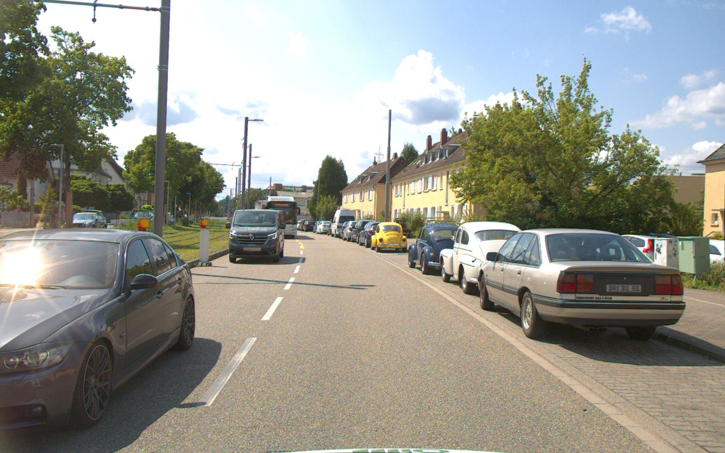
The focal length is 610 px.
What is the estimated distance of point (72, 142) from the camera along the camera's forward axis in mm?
32445

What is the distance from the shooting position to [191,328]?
723cm

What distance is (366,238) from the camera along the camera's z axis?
36.1 m

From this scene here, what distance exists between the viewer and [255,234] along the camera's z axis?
22839 millimetres

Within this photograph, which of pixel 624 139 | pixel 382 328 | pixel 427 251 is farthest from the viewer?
pixel 624 139

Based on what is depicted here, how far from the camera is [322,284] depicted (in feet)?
50.0

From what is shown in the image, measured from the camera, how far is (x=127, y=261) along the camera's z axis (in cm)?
650

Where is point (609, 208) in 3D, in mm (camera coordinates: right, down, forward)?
(13938, -815, 35228)

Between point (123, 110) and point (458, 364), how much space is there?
34.0 meters

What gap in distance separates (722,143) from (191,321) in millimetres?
44853

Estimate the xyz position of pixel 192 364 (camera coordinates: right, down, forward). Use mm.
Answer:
(-1896, 1455, 6585)

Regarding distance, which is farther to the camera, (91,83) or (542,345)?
(91,83)

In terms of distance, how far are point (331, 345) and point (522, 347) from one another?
2389mm

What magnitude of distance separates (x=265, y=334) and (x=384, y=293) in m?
5.16

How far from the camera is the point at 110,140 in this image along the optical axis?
39.7 meters

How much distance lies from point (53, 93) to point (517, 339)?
31.1m

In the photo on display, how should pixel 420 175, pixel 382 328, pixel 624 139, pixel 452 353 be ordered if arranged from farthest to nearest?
pixel 420 175, pixel 624 139, pixel 382 328, pixel 452 353

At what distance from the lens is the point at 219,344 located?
7.73 metres

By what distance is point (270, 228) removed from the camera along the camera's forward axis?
2326cm

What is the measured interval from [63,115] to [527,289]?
97.3ft

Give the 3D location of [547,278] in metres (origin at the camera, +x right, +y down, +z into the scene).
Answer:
(2.23, 0.66, 7.61)

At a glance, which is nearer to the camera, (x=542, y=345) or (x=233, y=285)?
(x=542, y=345)

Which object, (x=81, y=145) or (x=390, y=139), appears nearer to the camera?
(x=81, y=145)
